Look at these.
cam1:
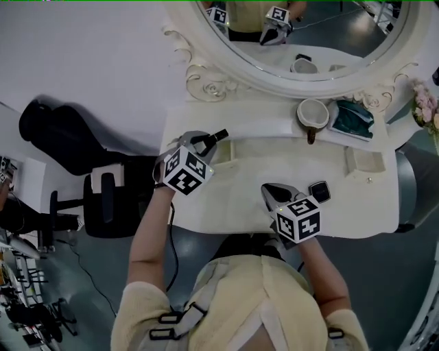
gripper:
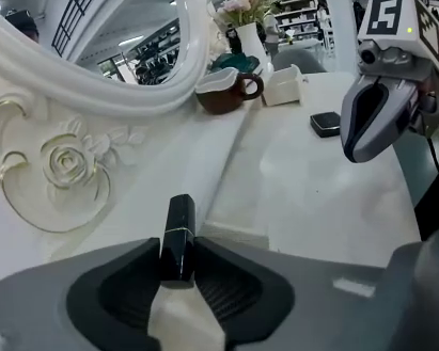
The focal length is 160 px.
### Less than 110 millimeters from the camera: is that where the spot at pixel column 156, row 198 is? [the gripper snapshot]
no

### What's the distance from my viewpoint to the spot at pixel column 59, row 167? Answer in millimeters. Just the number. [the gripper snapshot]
115

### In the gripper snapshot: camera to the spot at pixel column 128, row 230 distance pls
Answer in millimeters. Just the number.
170

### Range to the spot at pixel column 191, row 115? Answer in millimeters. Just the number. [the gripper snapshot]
344

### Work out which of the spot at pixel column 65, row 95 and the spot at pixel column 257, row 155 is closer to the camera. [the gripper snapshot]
spot at pixel column 65, row 95

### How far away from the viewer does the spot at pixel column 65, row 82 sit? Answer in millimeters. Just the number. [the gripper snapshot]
105

